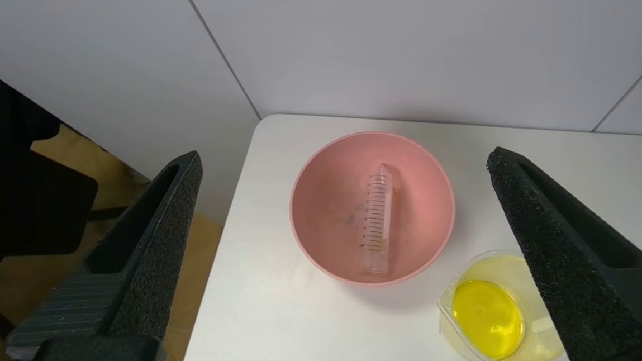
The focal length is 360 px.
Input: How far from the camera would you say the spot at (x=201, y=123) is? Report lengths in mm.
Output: 553
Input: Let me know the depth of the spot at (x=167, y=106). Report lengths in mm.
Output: 523
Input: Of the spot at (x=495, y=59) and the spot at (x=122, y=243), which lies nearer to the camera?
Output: spot at (x=122, y=243)
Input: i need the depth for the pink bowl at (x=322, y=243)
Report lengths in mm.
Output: 364
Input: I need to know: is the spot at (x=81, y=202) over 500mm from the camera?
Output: yes
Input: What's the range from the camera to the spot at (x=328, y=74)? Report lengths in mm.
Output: 389
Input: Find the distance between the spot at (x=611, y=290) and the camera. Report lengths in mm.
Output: 68
